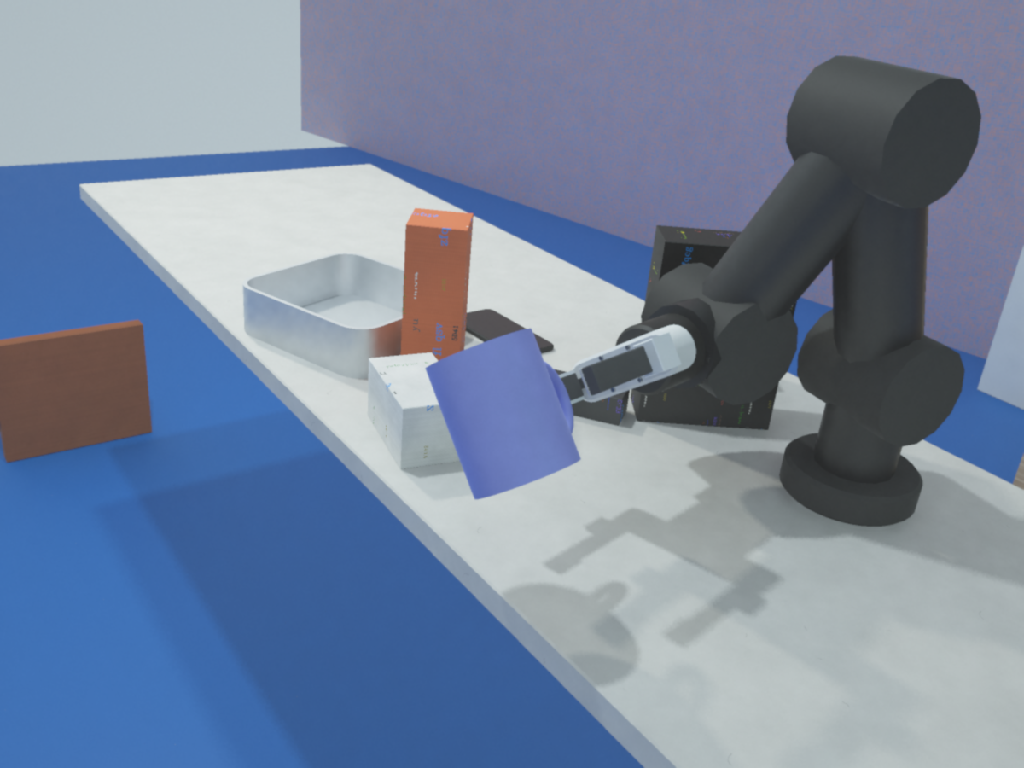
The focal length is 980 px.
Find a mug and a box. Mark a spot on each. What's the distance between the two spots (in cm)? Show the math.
Mug: at (505, 413), depth ≈ 73.1 cm
Box: at (436, 282), depth ≈ 111.7 cm
Difference across the image ≈ 16.1 cm
Depth difference = 111.7 - 73.1 = 38.6 cm
Straight-line distance = sqrt(difference across the image^2 + depth difference^2) = sqrt(16.1^2 + 38.6^2) = 41.8 cm
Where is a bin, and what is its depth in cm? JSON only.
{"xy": [334, 298], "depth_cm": 142.2}
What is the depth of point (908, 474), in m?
1.020
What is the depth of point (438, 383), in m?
0.753
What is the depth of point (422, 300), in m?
1.127
